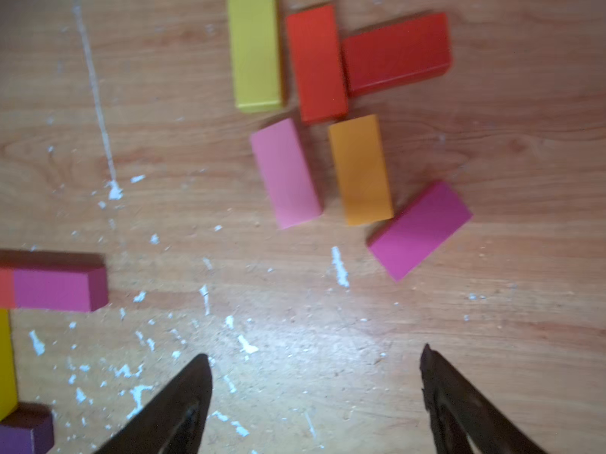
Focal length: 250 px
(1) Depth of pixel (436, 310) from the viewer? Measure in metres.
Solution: Somewhere near 0.175 m.
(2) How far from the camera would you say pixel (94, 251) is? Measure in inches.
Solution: Approximately 8.2 in.
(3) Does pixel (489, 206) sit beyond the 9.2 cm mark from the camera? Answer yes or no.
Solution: yes
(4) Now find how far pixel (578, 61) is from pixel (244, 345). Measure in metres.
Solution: approx 0.285 m
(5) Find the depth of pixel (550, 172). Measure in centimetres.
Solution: Its depth is about 15.5 cm.
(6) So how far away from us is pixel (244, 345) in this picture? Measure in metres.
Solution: Depth: 0.199 m.
